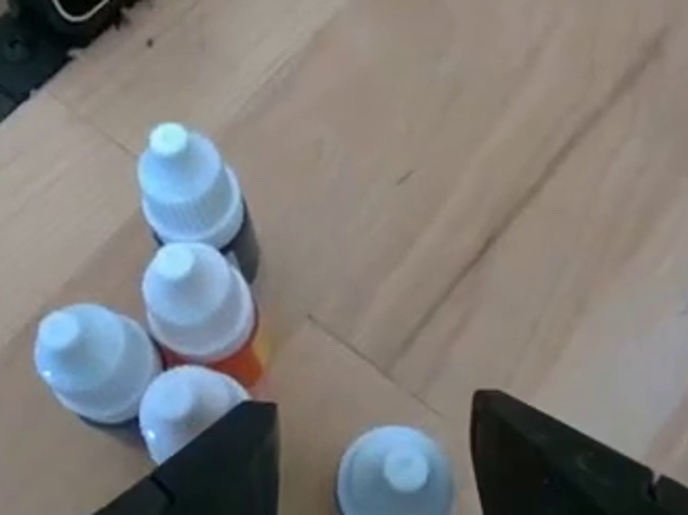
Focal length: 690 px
**If this photo were printed on thin paper and viewed from the back against a light, which side would the white cap at (100, 366) be on, right or left?**
right

**If a robot told to pick up whichever of the small white-capped bottle at (395, 475) or the white cap at (100, 366) is on the right grabbed the wrong one, which did it grab?**
the white cap

